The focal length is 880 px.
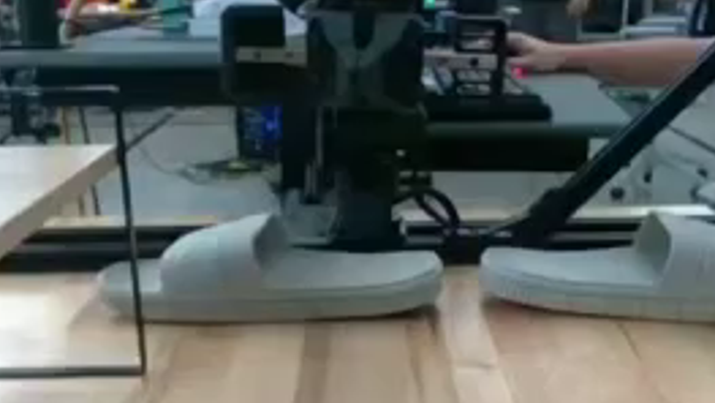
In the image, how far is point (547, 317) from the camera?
0.743 m

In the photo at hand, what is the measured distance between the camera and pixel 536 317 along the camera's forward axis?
2.441 feet

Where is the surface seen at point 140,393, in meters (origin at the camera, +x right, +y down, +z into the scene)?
(-0.157, 0.139, 0.633)

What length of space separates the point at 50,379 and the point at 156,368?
7.7cm

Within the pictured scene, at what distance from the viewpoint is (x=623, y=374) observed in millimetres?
634

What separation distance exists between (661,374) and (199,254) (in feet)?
1.264

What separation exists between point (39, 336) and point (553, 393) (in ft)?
1.396

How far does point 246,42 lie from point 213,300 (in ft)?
0.777

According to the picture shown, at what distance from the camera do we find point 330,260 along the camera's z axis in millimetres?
788

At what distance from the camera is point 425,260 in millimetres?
779

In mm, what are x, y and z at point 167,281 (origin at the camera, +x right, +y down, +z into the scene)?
(-160, 69, 749)

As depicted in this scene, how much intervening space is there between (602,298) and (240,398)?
1.028 feet

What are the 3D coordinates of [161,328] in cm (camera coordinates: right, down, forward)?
(-16.6, 10.9, 75.3)

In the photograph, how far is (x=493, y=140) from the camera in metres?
1.225

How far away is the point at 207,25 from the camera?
183.8 cm

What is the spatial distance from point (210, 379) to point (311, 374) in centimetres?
7.4

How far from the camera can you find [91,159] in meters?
0.573

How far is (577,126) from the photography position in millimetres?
1223
